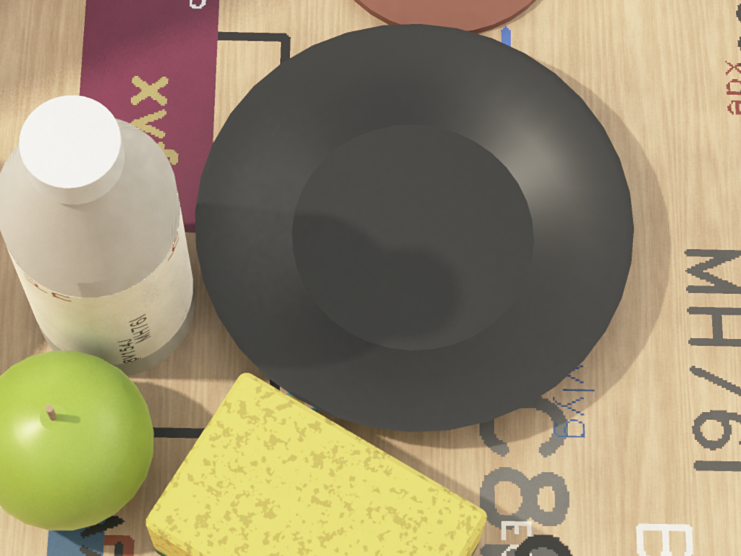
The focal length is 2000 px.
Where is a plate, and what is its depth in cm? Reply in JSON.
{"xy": [414, 227], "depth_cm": 73.5}
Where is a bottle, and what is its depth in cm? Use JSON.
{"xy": [98, 235], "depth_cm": 61.3}
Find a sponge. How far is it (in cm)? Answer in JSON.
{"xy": [302, 490], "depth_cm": 66.2}
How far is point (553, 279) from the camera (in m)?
0.724
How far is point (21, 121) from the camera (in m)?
0.751
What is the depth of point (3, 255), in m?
0.732
